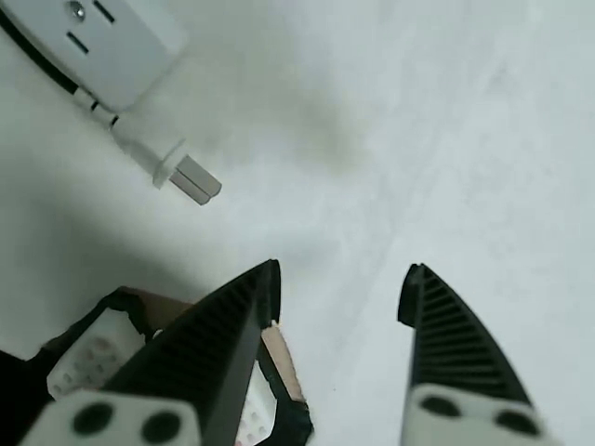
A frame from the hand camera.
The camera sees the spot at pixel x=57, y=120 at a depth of 148 mm.
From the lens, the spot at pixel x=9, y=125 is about 150 mm away.
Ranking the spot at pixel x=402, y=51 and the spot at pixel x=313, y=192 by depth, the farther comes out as the spot at pixel x=313, y=192.
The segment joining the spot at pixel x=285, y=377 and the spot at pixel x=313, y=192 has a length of 106 mm.
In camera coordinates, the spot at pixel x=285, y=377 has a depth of 212 mm.
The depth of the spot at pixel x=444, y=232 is 161 mm.
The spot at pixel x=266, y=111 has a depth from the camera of 142 mm.
